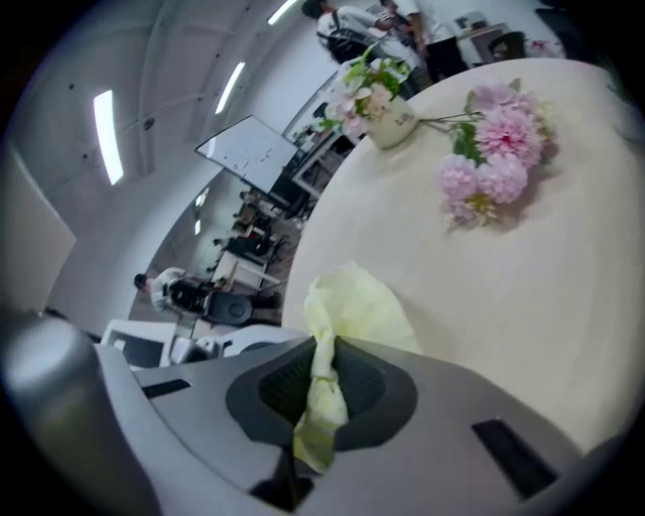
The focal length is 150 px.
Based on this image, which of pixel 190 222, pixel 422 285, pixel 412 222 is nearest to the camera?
pixel 422 285

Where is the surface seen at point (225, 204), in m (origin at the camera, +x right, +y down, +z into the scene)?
(-3.200, -1.842, 4.195)

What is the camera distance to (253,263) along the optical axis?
3.356 m

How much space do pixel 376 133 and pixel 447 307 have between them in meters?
0.354

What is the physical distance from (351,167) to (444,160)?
0.357 meters

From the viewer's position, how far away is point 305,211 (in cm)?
202.9

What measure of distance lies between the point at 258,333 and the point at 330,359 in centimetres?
8.5

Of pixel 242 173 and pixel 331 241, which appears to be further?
pixel 242 173

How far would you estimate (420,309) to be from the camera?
4.83 inches

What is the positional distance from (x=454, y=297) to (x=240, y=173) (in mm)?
1919

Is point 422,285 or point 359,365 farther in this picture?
point 422,285

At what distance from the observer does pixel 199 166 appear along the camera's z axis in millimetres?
2976

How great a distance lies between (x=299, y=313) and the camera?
11.23 inches

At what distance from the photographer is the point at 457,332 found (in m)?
0.092

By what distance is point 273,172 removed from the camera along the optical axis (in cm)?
171.2

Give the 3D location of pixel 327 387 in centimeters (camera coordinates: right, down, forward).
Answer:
(0.1, 8.7, 8.8)

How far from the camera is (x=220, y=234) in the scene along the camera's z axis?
3.965 meters

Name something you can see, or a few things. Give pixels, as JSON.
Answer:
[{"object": "pale yellow-green cloth", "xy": [353, 312]}]
